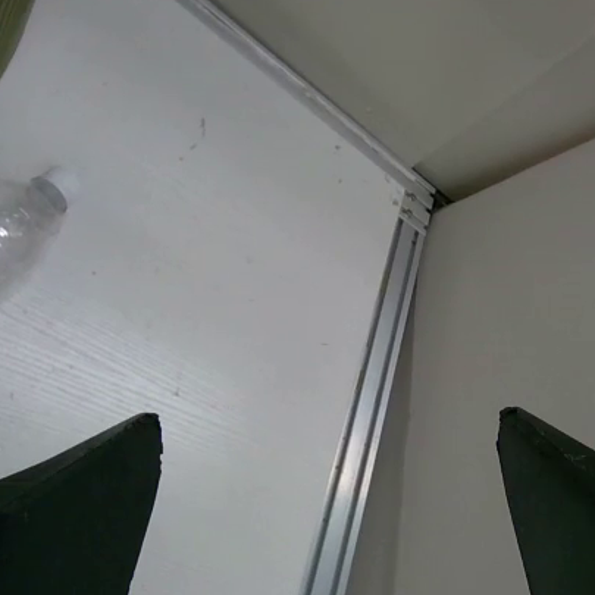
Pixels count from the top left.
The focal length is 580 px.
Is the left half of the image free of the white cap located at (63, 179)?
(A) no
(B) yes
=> A
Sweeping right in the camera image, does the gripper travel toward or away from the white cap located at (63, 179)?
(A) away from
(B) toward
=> A
